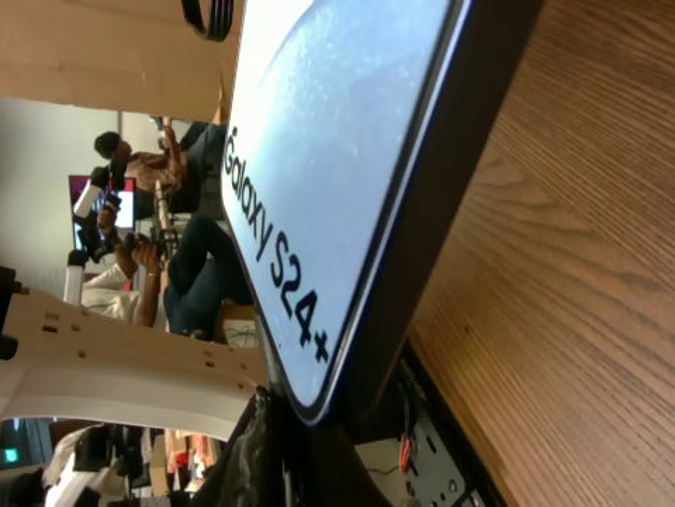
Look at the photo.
Is pixel (x=68, y=49) less than 100 centimetres from the camera?
(a) No (b) Yes
Answer: b
Has pixel (x=93, y=417) got more than 64 centimetres of space between it and the camera?
(a) Yes (b) No
Answer: b
what depth is pixel (x=272, y=469) at
(a) 3 centimetres (b) 6 centimetres
Answer: b
Who's farther from the camera here, pixel (x=414, y=266) or pixel (x=184, y=397)?
(a) pixel (x=414, y=266) (b) pixel (x=184, y=397)
Answer: b
How far into the scene is pixel (x=89, y=313), counting from the camera?
(a) 101 centimetres (b) 43 centimetres (c) 28 centimetres (d) 66 centimetres
Answer: c
From the camera, how far is pixel (x=674, y=130)?
(a) 51 centimetres (b) 25 centimetres
Answer: b
What's the spatial distance between pixel (x=272, y=469) and pixel (x=89, y=313)?
(a) 43 centimetres (b) 16 centimetres (c) 70 centimetres (d) 26 centimetres
Answer: d
